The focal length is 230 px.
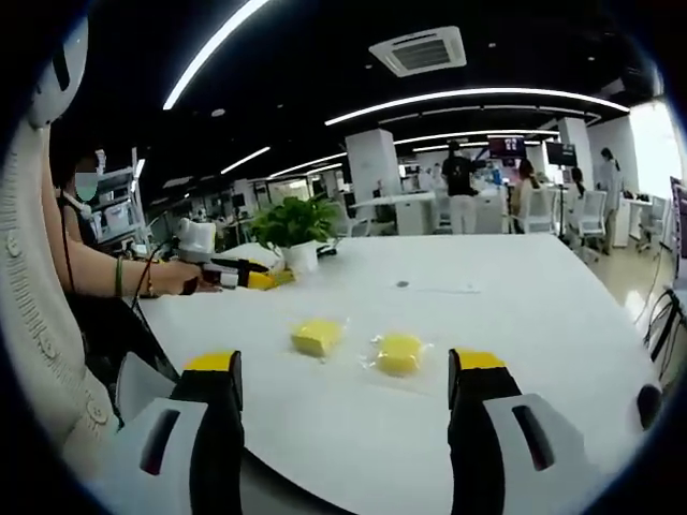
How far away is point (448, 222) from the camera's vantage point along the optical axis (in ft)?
10.024

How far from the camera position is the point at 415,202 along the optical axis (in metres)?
3.170

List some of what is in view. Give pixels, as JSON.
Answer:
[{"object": "ceiling vent", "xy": [419, 52]}]

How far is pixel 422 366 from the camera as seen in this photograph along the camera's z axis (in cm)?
35.5

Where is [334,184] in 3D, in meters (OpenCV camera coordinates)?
(-0.282, -1.843, 5.824)

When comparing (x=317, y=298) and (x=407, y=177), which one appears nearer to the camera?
(x=317, y=298)

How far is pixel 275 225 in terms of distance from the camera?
33.70 inches

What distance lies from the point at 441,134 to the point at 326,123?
3.350 metres

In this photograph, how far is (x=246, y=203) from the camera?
5.806 metres

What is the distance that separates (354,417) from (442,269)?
23.03 inches

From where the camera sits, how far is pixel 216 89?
200.0cm

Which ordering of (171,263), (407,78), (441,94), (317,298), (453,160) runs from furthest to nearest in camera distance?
(441,94), (407,78), (453,160), (317,298), (171,263)

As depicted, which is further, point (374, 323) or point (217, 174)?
point (217, 174)

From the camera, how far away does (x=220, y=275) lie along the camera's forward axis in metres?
0.354

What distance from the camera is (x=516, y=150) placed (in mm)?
2335

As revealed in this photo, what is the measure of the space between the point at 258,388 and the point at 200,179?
261.85 inches

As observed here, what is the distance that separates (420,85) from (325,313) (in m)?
4.052

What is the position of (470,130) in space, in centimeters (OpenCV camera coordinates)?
(350.4, -343.5, 493.2)
